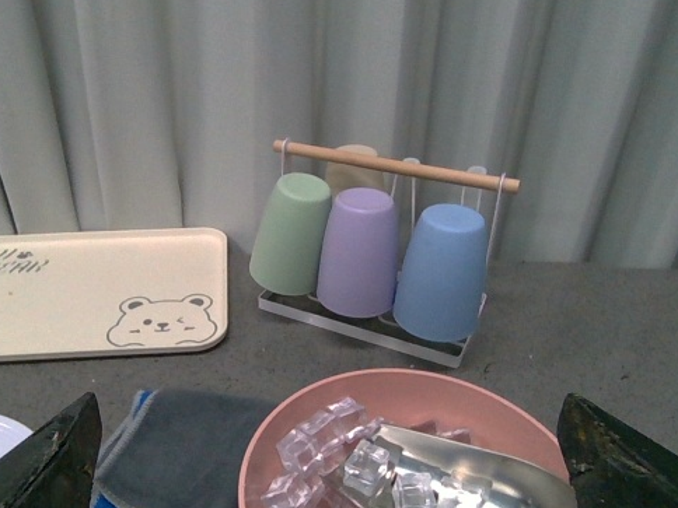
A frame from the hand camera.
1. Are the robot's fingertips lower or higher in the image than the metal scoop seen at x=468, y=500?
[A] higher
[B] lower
A
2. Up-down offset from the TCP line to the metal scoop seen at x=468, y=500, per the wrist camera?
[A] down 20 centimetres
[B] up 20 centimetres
A
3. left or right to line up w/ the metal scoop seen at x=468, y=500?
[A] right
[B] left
A
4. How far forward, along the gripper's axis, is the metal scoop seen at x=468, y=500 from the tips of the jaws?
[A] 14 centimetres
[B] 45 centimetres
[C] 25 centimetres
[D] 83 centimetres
A
